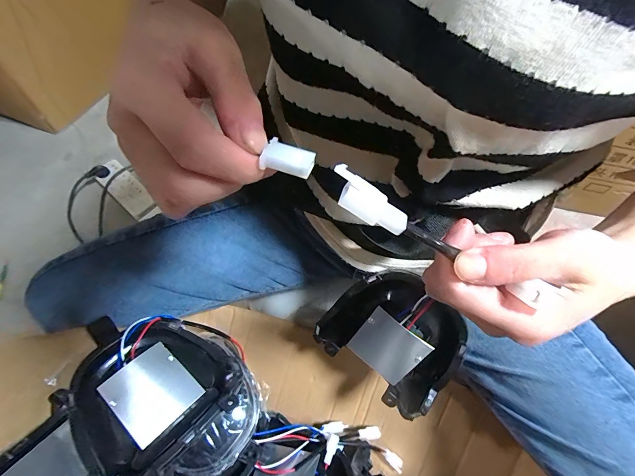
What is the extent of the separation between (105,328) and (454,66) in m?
0.385

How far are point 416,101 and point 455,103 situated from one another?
0.071ft

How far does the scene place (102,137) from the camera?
106.7 cm

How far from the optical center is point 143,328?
34.3cm

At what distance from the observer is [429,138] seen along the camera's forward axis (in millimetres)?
207

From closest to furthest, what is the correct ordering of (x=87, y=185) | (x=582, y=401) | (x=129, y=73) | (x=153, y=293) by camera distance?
(x=129, y=73)
(x=582, y=401)
(x=153, y=293)
(x=87, y=185)

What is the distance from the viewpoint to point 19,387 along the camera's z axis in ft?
0.952

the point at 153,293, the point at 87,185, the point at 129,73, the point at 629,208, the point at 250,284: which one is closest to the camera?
the point at 129,73

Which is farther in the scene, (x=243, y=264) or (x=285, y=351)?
(x=285, y=351)

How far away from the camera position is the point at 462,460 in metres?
0.407

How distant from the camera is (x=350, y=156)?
0.862 ft

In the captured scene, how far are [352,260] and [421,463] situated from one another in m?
0.311

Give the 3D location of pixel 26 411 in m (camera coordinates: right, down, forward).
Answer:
(-0.265, 0.158, 0.300)

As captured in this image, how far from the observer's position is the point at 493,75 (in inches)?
5.53

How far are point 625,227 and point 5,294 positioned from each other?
1.082 metres

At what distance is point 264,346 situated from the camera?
44.6 centimetres

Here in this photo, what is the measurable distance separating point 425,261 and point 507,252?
173 mm

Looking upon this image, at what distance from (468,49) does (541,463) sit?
34.9 centimetres

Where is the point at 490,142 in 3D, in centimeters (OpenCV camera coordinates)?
(9.0, -5.0, 17.2)

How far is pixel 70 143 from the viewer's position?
1042 mm

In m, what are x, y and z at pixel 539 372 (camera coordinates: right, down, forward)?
(0.206, 0.124, 0.305)

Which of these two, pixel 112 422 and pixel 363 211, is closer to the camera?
pixel 363 211
